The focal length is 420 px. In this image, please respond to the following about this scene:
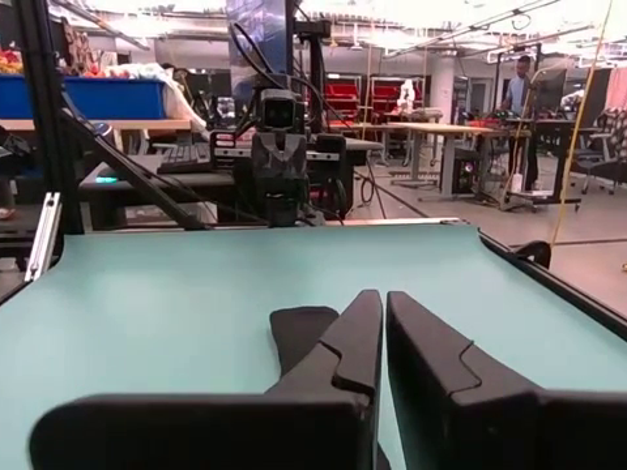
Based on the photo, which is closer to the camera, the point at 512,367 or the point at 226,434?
the point at 226,434

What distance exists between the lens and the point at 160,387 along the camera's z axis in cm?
37.4

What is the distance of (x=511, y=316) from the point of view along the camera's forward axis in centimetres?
49.4

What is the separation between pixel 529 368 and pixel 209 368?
303 mm

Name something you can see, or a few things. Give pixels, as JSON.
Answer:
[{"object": "mat", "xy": [383, 299]}]

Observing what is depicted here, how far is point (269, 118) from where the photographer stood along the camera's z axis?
58.9 cm

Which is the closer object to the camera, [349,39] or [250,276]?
[250,276]

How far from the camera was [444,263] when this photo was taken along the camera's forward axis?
0.672 meters

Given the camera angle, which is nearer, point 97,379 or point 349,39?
point 97,379

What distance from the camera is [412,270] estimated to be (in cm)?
63.3

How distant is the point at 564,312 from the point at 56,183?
31.28 inches

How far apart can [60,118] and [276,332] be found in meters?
0.541

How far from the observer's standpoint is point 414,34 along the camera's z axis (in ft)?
16.006

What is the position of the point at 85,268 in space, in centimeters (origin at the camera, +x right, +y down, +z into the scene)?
(-32.7, 4.8, 63.0)

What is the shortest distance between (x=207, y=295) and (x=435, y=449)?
1.672ft

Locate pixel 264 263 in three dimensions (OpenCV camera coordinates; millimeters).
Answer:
(-74, 44, 665)

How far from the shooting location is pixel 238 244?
0.745 m

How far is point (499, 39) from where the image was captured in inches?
194.05
